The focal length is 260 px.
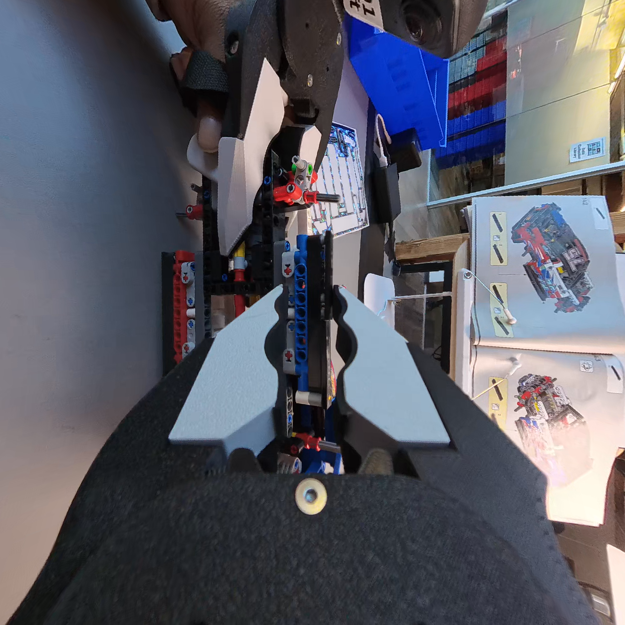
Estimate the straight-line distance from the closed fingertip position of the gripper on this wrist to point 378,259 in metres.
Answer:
0.425

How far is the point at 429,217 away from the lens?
378.6cm

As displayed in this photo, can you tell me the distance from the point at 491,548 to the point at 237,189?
167 millimetres

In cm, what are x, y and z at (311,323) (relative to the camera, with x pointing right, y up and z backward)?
(0.0, -0.6, -14.7)

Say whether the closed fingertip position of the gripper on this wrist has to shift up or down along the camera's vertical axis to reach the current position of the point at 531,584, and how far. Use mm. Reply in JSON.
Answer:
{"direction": "down", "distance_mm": 56}

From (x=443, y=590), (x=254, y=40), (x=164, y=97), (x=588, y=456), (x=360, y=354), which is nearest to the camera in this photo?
(x=443, y=590)

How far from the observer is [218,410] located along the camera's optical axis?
7.0 cm

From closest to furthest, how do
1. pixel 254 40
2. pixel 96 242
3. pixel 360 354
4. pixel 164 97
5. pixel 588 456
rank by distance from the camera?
pixel 360 354 → pixel 254 40 → pixel 96 242 → pixel 164 97 → pixel 588 456

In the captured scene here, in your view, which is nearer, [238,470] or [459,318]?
[238,470]

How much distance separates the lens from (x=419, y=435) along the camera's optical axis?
0.210 feet

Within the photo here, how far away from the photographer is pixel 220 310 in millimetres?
182

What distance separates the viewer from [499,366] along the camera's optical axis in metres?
0.398

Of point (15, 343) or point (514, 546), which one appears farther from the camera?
point (15, 343)

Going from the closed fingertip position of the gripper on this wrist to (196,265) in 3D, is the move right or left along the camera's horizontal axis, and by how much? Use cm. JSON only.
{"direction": "left", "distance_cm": 8.0}

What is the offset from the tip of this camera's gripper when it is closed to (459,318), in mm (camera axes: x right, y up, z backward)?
(232, -23, -263)

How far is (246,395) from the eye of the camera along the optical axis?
74mm

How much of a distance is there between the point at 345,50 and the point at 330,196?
17.72 inches

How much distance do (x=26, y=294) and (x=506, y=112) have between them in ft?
16.555

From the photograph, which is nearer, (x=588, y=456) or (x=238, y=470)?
(x=238, y=470)

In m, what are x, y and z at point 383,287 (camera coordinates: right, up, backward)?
(0.153, 0.054, -0.560)

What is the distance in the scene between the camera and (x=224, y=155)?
0.465 ft

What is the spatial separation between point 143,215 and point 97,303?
0.223 ft

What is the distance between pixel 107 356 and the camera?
169mm

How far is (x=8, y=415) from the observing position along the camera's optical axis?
0.135m

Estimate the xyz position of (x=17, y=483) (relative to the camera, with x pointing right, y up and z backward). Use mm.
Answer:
(-155, -90, -138)

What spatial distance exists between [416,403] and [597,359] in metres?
0.481

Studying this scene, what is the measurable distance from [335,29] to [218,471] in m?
0.238
